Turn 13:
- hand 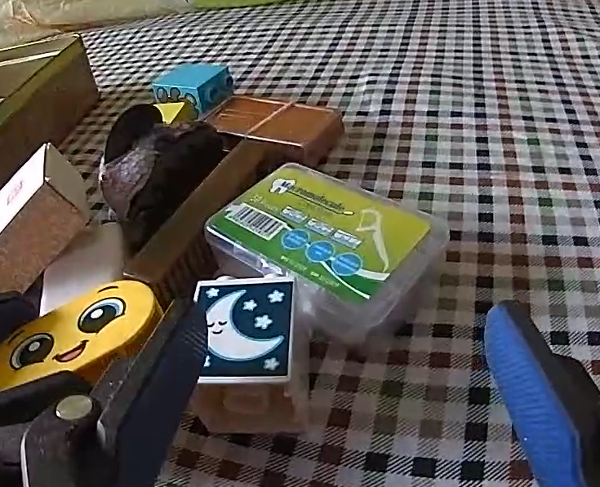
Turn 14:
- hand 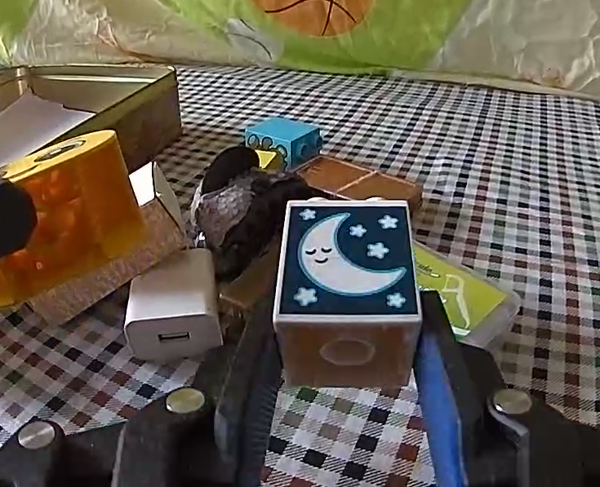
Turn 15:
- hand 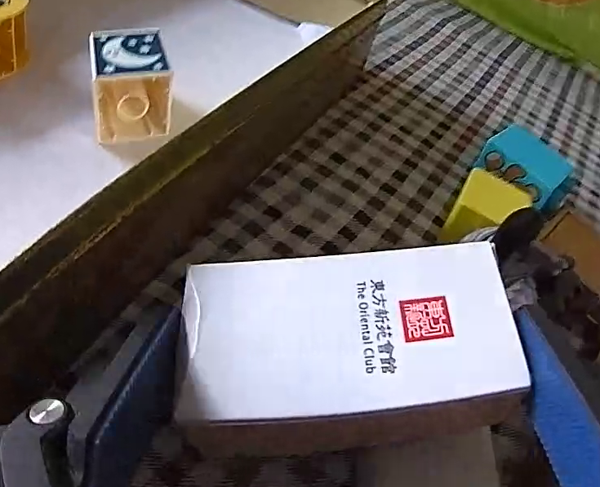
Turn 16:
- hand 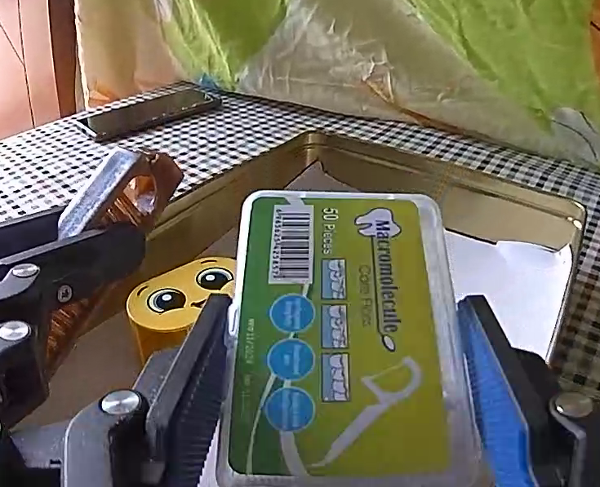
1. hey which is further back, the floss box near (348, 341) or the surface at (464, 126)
the surface at (464, 126)
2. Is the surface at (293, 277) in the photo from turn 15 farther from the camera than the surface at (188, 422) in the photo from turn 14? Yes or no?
yes
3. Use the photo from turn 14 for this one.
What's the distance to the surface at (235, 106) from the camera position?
17.5 in
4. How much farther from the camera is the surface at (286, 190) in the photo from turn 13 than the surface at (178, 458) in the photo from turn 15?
2.5 in
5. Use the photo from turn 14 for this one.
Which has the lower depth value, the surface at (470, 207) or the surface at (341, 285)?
the surface at (341, 285)
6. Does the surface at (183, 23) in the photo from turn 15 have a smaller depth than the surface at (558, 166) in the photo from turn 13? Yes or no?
no
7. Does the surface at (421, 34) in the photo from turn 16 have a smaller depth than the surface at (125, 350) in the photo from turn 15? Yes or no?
no
